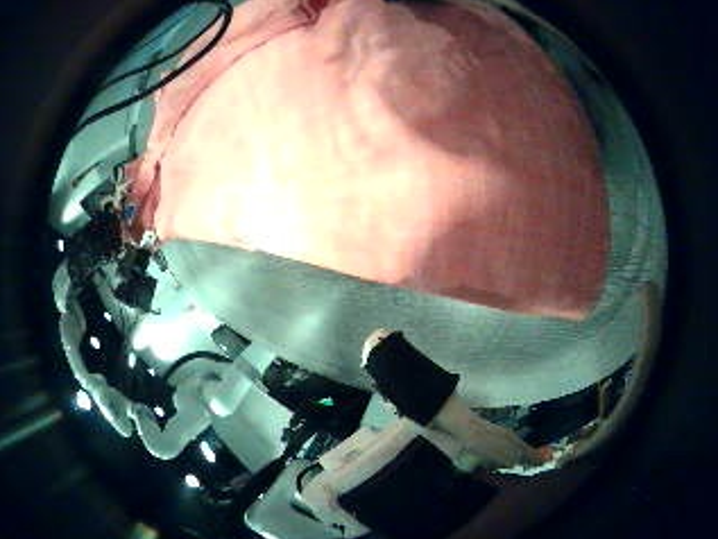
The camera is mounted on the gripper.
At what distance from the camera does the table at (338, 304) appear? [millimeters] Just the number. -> 129
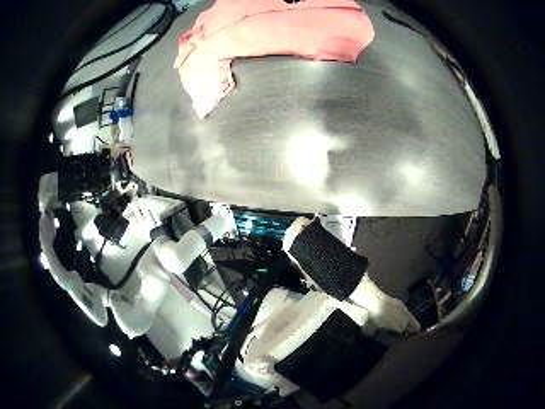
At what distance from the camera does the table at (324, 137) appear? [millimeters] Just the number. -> 229
